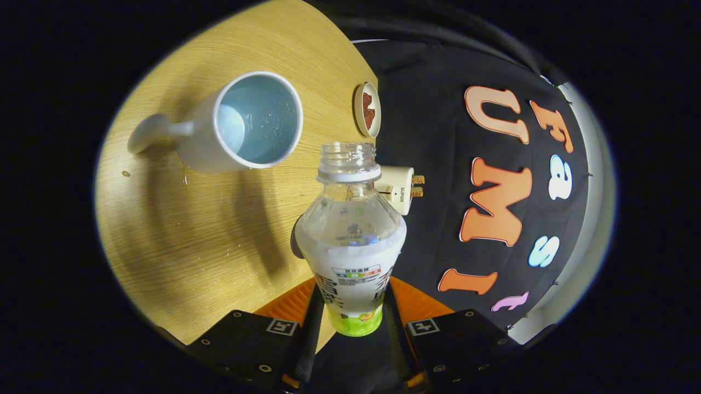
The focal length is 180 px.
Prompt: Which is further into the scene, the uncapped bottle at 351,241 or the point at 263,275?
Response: The point at 263,275.

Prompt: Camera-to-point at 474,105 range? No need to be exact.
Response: Around 0.50 m.

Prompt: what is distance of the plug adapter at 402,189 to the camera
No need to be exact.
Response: Around 0.39 m.

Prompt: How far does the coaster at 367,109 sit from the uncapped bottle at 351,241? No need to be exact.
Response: Around 0.56 m.

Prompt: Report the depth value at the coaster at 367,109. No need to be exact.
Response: Around 0.50 m.

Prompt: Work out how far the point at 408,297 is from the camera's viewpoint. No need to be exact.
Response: Around 0.11 m.

